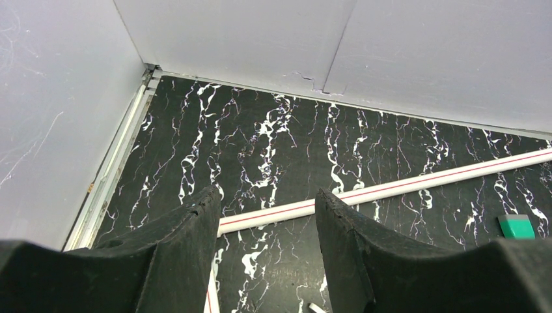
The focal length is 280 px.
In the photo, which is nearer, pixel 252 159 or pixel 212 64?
pixel 252 159

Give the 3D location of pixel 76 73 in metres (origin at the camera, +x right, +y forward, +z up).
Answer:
(-0.308, 0.440, 0.136)

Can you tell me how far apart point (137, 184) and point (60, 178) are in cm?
11.5

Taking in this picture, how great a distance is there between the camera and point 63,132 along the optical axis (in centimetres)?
43.8

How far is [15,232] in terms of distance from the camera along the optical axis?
384 mm

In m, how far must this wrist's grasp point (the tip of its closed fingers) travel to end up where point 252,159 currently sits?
0.386

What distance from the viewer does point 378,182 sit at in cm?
53.1

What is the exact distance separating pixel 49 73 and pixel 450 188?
694 mm

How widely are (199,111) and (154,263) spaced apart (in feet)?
1.756

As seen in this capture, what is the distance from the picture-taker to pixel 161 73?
0.615 m

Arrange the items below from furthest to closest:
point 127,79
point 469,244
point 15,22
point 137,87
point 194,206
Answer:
point 137,87 > point 127,79 > point 469,244 > point 15,22 > point 194,206

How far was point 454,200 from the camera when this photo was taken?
0.527m

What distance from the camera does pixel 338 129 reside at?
0.577 meters

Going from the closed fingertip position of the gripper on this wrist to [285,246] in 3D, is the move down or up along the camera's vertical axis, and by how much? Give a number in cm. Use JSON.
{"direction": "down", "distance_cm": 12.8}

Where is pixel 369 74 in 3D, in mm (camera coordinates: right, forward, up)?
(192, 546, 166)

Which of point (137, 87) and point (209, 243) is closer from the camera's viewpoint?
point (209, 243)

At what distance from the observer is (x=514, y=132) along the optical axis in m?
0.604

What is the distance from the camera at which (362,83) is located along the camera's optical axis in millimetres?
570

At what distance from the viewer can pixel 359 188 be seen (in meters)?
0.514

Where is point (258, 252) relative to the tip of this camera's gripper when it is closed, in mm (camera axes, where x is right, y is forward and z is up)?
(-18, 314, -136)

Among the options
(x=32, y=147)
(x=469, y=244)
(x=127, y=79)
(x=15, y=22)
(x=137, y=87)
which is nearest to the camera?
(x=15, y=22)

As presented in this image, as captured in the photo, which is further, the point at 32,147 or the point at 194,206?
the point at 32,147

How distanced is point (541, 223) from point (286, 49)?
0.577 metres

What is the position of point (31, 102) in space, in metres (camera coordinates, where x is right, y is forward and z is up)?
(-0.319, 0.370, 0.076)

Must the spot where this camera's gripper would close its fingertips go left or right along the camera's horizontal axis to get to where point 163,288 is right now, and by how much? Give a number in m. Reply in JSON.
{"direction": "left", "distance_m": 0.025}

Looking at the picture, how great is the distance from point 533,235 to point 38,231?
0.819 metres

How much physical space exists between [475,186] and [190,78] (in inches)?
24.50
